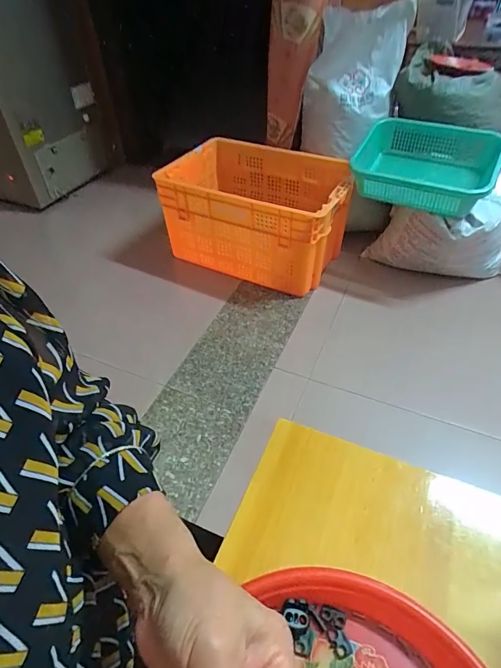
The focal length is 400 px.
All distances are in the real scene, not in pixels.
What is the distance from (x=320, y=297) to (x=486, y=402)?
601mm

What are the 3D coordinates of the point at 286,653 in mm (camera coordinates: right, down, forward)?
(19, 174, 217)

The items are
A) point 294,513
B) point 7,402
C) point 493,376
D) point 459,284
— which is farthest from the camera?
point 459,284

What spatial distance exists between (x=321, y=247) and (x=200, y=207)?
404 millimetres

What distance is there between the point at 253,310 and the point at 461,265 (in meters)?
0.716

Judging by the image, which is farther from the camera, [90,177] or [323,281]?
[90,177]

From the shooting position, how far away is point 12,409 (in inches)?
8.06

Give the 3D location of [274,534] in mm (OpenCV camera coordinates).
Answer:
(20, 171, 339)

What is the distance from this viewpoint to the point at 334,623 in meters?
0.286

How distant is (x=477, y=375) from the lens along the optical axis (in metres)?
1.236

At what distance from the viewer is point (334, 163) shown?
4.421 feet

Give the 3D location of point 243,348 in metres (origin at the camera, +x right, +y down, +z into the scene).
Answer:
(-0.022, 0.042, 1.196)

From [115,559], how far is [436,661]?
22.2cm

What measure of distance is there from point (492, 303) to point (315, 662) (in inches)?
52.36

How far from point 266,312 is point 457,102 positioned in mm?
963

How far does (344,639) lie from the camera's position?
279 millimetres

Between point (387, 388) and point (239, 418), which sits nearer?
point (239, 418)

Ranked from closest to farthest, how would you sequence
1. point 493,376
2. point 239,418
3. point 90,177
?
point 239,418, point 493,376, point 90,177

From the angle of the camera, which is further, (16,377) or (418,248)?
(418,248)

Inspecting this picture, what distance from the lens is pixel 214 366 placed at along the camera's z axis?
1.142 metres

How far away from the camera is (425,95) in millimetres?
1481

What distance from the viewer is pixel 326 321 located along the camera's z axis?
1262mm

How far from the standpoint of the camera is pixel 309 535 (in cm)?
33.6
